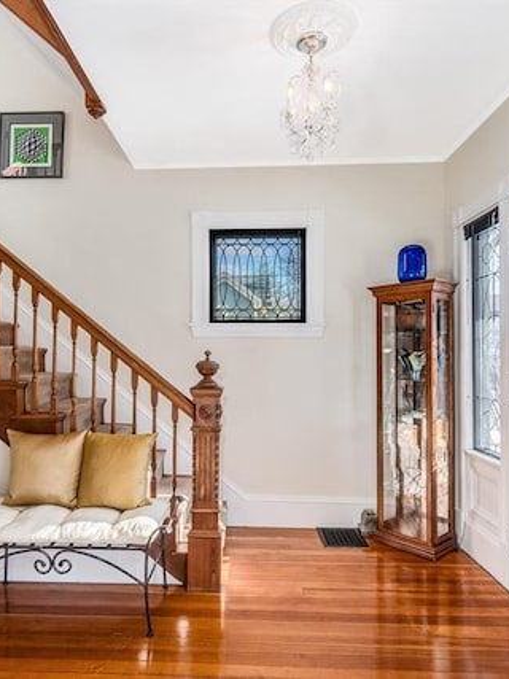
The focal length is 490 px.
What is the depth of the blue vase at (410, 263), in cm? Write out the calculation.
Edges: (412, 243), (412, 281)
Actual span ≈ 24.9 cm
Span in pixels = 281 - 243 = 38 px
Depth = focal length × actual span / span in pixels = 490 × 24.9 / 38 = 321.1 cm
